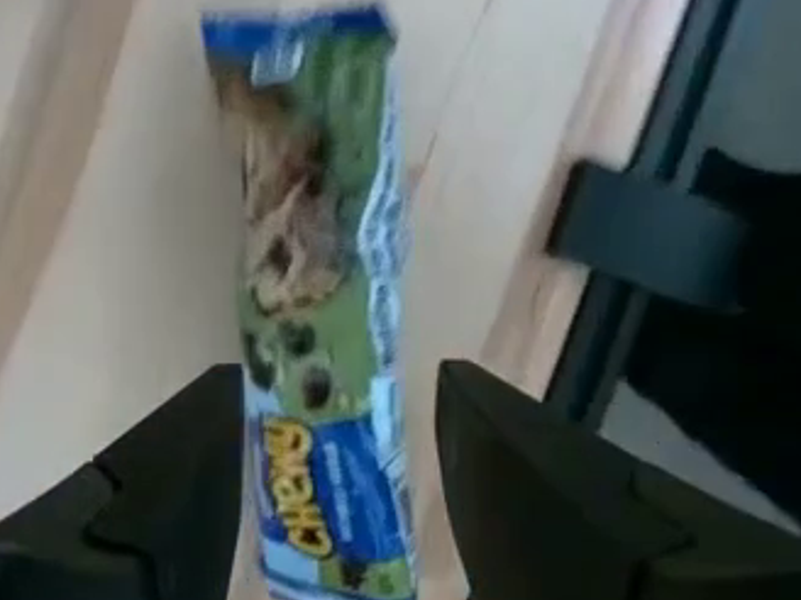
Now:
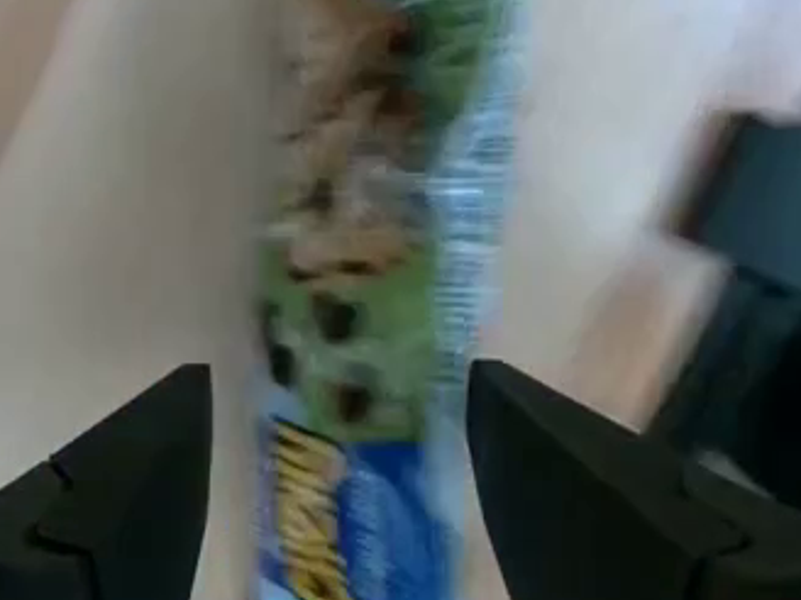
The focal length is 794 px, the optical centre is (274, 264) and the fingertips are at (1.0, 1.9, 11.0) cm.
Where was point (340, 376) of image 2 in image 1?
[303, 377]
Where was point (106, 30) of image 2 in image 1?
[120, 151]
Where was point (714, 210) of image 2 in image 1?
[562, 234]
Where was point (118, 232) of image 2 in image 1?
[139, 290]
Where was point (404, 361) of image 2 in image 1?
[348, 362]
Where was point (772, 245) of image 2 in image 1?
[617, 254]
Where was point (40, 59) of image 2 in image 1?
[77, 176]
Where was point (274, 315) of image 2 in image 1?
[253, 342]
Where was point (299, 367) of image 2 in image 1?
[273, 374]
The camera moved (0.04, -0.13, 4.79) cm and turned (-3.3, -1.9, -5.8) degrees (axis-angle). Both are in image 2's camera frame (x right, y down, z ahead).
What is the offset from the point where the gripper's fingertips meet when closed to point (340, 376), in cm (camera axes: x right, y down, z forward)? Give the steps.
Match in image 1: (303, 377)
Lens distortion: small
Without the rotation = (303, 377) rotated by (3.3, 1.9, 5.8) degrees = (320, 335)
Shift in y = 335 − 376 = -41 px
Pixels from centre = 335 − 264 = 71 px
Depth = (focal length × move down − pixels from centre × move ahead) / shift = (794 × (-0.13) − 71 × 4.79) / (-41) = (-103.22 − 340.09) / (-41) = -443.31 / (-41) = 10.8 cm
Right of the camera = (x − centre x) × depth / focal length = (340 − 274) × 10.8 / 794 = 0.9 cm
Down from the camera = (y − centre y) × depth / focal length = (376 − 264) × 10.8 / 794 = 1.5 cm
From the fingertips = (right, down, depth) − fingertips = (0.9, 1.5, 10.8) − (1.0, 1.9, 11.0) = (-0.1, -0.4, -0.2) cm
Would the fingertips close on that exact spot? yes
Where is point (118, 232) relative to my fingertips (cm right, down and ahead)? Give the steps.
Match in image 1: (139, 290)
Lens distortion: small
Without the rotation = (139, 290) rotated by (3.3, 1.9, 5.8) degrees = (166, 232)
Shift in x = 166 − 118 = 48 px
Pixels from centre = 166 − 274 = -108 px
Depth = (focal length × move right − pixels from centre × move ahead) / shift = (794 × 0.04 − (-108) × 4.79) / 48 = (31.76 − (-517.32)) / 48 = 549.08 / 48 = 11.4 cm
Right of the camera = (x − centre x) × depth / focal length = (118 − 274) × 11.4 / 794 = -2.2 cm
Down from the camera = (y − centre y) × depth / focal length = (232 − 264) × 11.4 / 794 = -0.5 cm
From the fingertips = (right, down, depth) − fingertips = (-2.2, -0.5, 11.4) − (1.0, 1.9, 11.0) = (-3.2, -2.4, 0.4) cm
Would the fingertips close on that exact spot? no
